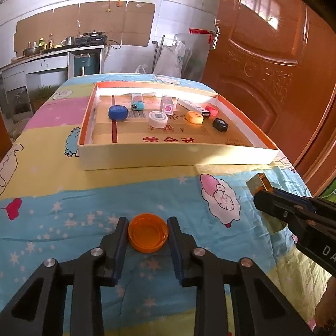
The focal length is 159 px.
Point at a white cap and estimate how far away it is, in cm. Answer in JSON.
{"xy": [157, 119], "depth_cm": 21.6}
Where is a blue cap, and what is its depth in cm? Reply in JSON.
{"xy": [117, 112], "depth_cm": 21.4}
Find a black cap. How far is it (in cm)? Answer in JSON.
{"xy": [220, 125], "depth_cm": 24.8}
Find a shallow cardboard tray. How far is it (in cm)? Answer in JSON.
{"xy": [176, 156], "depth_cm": 16.9}
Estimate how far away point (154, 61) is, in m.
1.54
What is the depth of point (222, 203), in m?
0.15
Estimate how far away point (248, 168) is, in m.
0.20
